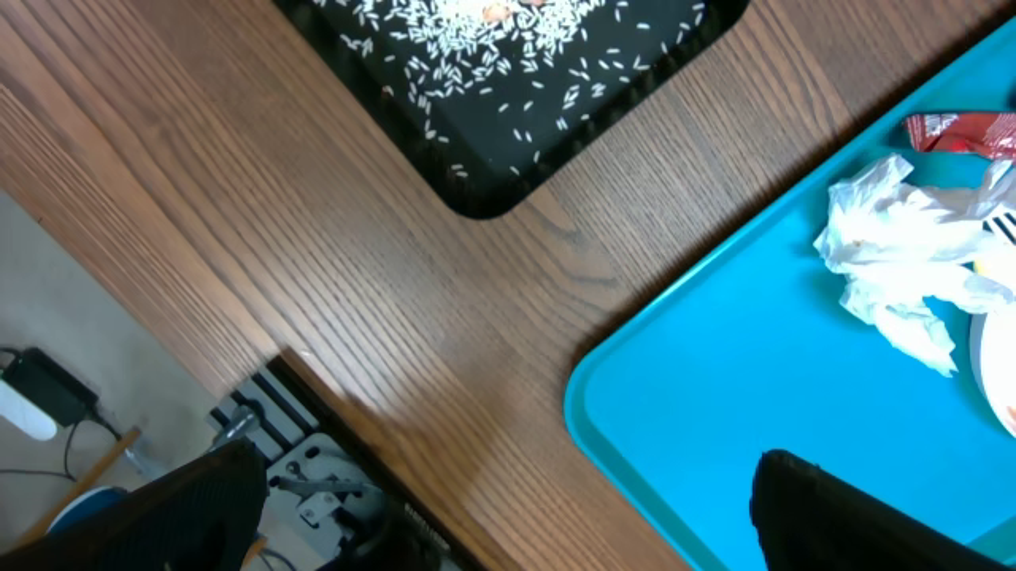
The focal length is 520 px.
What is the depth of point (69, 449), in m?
1.293
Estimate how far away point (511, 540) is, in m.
0.371
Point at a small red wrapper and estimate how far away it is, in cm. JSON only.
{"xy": [978, 134], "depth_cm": 27.7}
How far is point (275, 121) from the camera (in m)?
0.302
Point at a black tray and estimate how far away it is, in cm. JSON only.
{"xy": [456, 137], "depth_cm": 29.8}
